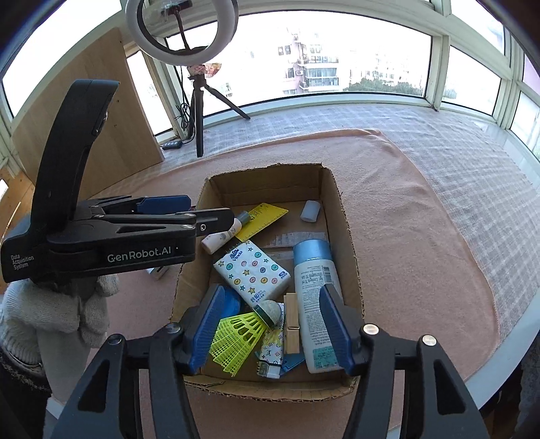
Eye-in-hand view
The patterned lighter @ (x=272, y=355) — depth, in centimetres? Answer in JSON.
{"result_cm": 17.7}
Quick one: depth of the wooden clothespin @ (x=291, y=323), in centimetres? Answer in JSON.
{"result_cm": 19.1}
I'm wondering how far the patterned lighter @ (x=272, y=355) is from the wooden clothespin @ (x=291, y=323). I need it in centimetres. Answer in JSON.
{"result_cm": 3.7}
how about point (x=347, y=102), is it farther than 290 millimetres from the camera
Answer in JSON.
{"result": true}
